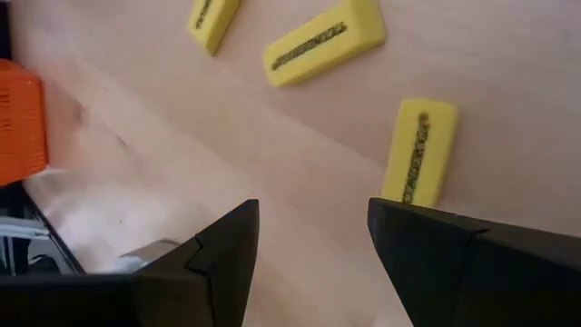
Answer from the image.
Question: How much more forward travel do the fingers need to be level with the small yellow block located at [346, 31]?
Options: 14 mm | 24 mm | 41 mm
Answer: 41 mm

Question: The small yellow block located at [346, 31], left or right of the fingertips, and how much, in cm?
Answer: Right by 1.4 cm

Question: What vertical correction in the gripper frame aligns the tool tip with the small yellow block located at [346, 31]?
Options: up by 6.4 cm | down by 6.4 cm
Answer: up by 6.4 cm

